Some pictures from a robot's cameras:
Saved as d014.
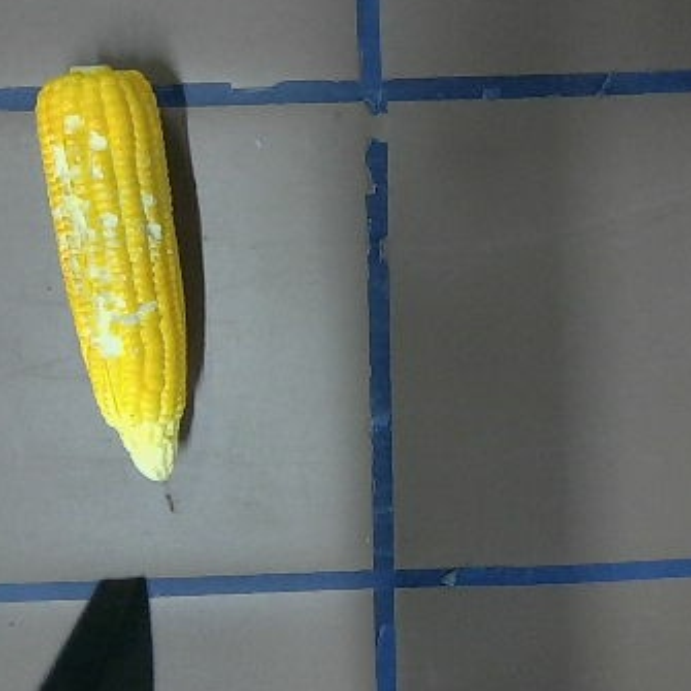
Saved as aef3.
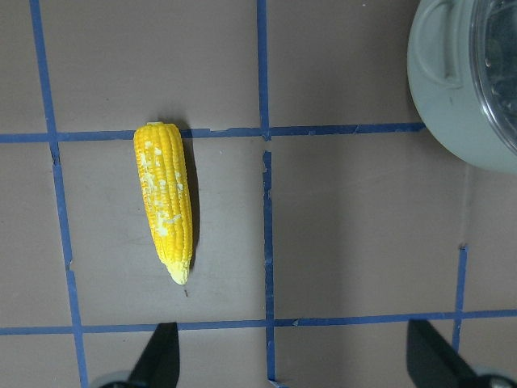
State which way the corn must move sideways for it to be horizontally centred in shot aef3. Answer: right
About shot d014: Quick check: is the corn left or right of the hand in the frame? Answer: left
